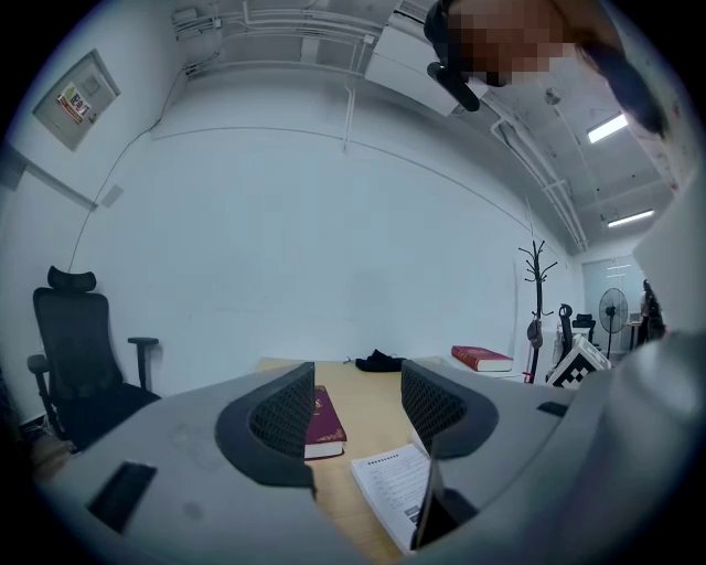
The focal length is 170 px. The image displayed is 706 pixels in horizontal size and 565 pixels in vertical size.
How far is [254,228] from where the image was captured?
72.9 centimetres

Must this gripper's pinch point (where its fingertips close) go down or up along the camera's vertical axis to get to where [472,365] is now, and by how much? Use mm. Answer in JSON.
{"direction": "down", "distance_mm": 276}

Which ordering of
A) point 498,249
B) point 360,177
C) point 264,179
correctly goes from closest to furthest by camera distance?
point 264,179
point 360,177
point 498,249

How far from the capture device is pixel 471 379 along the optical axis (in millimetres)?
59

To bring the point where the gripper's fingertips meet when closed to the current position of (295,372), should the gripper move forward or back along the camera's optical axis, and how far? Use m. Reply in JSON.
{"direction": "back", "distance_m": 0.032}

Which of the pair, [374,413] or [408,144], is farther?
[408,144]

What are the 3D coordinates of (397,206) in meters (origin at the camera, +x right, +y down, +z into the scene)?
(0.260, -0.457, 0.959)

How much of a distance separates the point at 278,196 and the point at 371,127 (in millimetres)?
928

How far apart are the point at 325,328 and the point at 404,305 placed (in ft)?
1.445

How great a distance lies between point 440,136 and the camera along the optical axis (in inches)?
48.40

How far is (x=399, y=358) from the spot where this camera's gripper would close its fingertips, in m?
0.785

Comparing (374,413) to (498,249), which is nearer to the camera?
(374,413)

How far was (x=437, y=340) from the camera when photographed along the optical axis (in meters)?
0.939

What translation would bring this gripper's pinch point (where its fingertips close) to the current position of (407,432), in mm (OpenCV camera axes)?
(110, 291, 183)

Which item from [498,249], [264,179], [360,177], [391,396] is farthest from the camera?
[498,249]

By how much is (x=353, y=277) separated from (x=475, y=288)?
3.075 ft

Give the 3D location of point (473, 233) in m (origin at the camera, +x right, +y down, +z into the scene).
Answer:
(0.943, -0.381, 1.140)

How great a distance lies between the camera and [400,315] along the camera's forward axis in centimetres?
88.8

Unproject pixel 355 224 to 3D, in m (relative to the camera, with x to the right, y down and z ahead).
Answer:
(0.001, -0.306, 0.872)

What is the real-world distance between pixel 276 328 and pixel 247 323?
0.137 meters

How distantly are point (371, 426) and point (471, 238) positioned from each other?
1358 millimetres

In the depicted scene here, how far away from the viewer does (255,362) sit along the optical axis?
0.665 metres

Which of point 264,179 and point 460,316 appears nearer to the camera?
point 264,179

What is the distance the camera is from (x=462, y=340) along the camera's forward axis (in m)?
1.001

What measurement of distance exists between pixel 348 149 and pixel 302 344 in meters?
1.190

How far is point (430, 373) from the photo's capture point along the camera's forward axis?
0.234 ft

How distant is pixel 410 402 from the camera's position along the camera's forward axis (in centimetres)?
7.8
